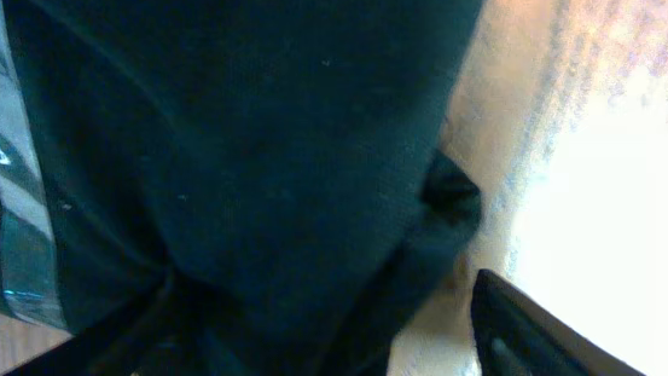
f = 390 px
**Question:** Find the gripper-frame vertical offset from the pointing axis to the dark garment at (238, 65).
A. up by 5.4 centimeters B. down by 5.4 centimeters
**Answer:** A

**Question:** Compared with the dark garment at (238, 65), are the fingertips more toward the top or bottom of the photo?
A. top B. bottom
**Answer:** B

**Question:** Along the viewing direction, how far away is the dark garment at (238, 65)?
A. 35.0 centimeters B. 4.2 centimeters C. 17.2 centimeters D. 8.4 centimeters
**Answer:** D

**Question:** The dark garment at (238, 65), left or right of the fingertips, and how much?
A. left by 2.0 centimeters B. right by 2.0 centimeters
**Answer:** A

